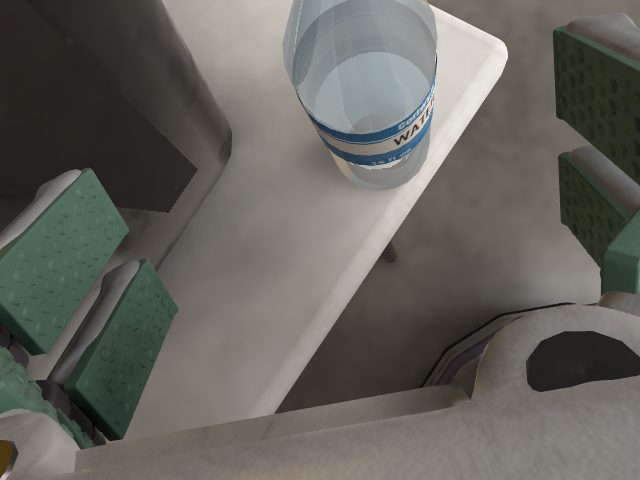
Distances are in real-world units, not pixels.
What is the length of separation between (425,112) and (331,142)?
0.048m

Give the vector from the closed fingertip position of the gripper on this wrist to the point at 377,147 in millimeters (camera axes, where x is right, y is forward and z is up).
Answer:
(25, 108, 32)

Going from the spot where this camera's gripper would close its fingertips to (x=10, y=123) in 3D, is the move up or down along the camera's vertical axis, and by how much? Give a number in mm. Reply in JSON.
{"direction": "up", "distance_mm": 25}

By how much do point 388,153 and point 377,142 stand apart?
21 millimetres

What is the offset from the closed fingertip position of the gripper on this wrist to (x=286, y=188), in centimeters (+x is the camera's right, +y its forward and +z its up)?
(-2.7, 21.9, 2.4)

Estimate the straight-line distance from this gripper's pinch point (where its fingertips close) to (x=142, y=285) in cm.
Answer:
5.7

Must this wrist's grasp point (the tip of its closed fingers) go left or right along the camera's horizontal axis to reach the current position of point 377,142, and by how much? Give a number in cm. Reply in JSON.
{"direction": "right", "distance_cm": 2.4}

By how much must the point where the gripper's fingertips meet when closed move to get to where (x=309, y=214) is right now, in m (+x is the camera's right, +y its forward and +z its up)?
(-0.010, 0.213, 0.006)

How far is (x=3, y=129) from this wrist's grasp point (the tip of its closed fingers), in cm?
11.1

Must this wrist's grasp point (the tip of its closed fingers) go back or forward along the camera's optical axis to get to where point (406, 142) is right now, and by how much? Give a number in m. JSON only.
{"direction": "forward", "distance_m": 0.117}

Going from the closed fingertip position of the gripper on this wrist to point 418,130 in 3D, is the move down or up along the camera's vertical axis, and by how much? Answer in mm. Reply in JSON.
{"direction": "up", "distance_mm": 42}

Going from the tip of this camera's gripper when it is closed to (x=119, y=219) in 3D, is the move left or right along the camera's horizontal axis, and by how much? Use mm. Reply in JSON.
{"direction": "left", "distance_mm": 56}

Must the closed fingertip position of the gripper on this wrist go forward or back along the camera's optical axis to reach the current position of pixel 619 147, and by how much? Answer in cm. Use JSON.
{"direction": "back", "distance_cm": 4.1}

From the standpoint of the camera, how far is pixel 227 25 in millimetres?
374

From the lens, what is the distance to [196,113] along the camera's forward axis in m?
0.277

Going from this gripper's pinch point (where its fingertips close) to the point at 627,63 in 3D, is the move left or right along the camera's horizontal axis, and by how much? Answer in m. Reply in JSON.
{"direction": "right", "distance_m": 0.047}

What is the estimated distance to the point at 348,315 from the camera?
1.025m

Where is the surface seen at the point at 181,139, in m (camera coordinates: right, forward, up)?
(-0.077, 0.275, 0.056)

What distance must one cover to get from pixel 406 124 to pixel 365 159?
3.8 centimetres

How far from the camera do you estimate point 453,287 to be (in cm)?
99.2
